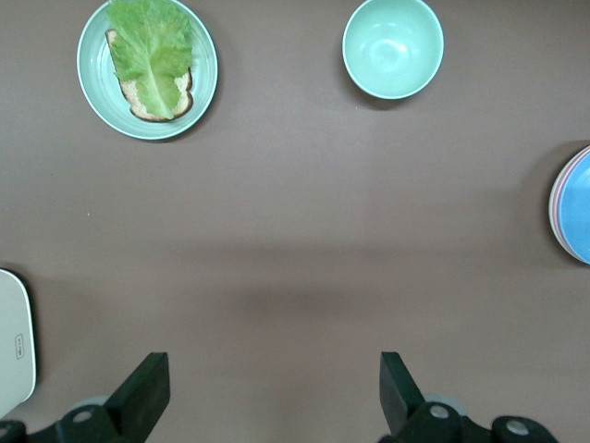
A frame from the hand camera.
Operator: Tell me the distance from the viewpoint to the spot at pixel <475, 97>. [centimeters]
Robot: 52.7 cm.
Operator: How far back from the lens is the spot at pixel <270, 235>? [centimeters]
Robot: 55.9 cm.
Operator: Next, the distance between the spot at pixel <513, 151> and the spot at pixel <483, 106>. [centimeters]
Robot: 8.3 cm.
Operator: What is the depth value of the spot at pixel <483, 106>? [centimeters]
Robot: 52.9 cm.
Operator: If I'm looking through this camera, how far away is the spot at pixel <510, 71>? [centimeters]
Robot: 52.1 cm.
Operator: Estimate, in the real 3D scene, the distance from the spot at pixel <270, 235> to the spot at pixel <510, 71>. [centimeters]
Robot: 43.1 cm.
